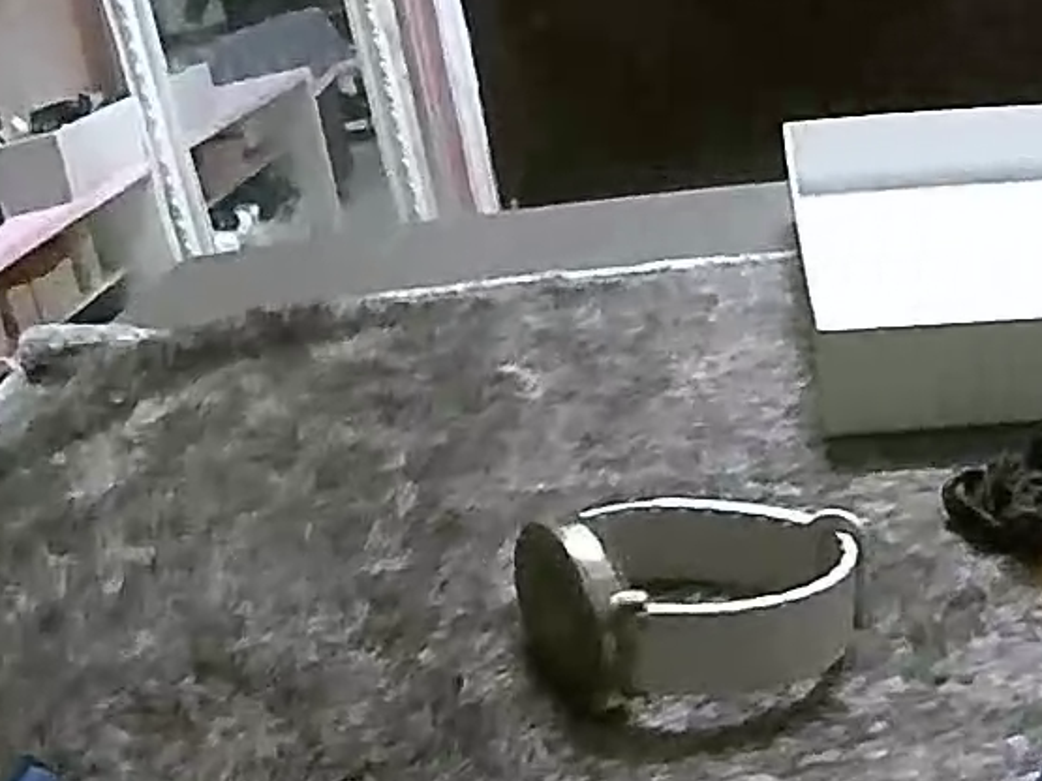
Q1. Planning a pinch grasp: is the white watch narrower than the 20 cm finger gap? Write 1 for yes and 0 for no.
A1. 1

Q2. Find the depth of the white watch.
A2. The depth at the white watch is 23.4 cm.

